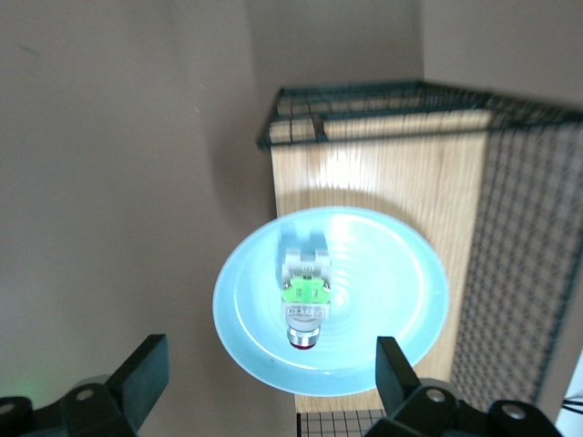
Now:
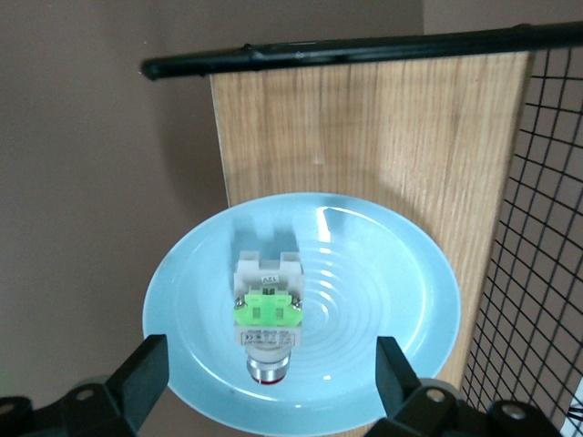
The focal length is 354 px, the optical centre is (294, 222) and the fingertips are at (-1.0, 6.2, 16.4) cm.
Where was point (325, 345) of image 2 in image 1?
[346, 323]
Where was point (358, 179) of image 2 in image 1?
[371, 197]
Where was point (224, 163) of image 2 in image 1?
[276, 188]
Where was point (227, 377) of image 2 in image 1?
[269, 347]
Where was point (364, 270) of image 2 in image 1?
[376, 264]
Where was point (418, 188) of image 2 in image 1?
[415, 204]
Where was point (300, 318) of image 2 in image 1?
[329, 297]
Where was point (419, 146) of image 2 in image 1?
[415, 174]
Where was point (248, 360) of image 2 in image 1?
[288, 330]
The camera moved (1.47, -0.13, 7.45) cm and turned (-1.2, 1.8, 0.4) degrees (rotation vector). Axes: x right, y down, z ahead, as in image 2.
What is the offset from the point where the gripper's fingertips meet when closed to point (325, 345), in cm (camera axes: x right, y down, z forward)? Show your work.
Match in image 1: (346, 323)
Lens distortion: small
Without the rotation = (346, 323) rotated by (1.2, -1.8, -0.4) degrees = (335, 314)
Shift in y = 314 - 345 = -31 px
Pixels from centre = 314 - 222 = 92 px
Depth = (focal length * move down - pixels from centre * move ahead) / shift = (354 * (-0.13) - 92 * 7.45) / (-31) = (-46.02 - 685.4) / (-31) = -731.42 / (-31) = 23.6 cm
Right of the camera = (x - centre x) * depth / focal length = (325 - 294) * 23.6 / 354 = 2.1 cm
Down from the camera = (y - centre y) * depth / focal length = (345 - 222) * 23.6 / 354 = 8.2 cm
From the fingertips = (right, down, depth) - fingertips = (2.1, 8.2, 23.6) - (-1.0, 6.2, 16.4) = (3.1, 2.0, 7.2) cm
If I closed now, would that point be between the fingertips? no
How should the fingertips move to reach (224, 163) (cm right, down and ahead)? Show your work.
Match in image 1: (276, 188)
Lens distortion: small
Without the rotation = (276, 188) rotated by (1.2, -1.8, -0.4) degrees = (265, 181)
Shift in x = 265 - 224 = 41 px
Pixels from centre = 265 - 294 = -29 px
Depth = (focal length * move right - pixels from centre * move ahead) / shift = (354 * 1.47 - (-29) * 7.45) / 41 = (520.38 - (-216.05)) / 41 = 736.43 / 41 = 18.0 cm
Right of the camera = (x - centre x) * depth / focal length = (224 - 294) * 18.0 / 354 = -3.6 cm
Down from the camera = (y - centre y) * depth / focal length = (163 - 222) * 18.0 / 354 = -3.0 cm
From the fingertips = (right, down, depth) - fingertips = (-3.6, -3.0, 18.0) - (-1.0, 6.2, 16.4) = (-2.6, -9.2, 1.6) cm
If I closed now, would that point be between the fingertips? no
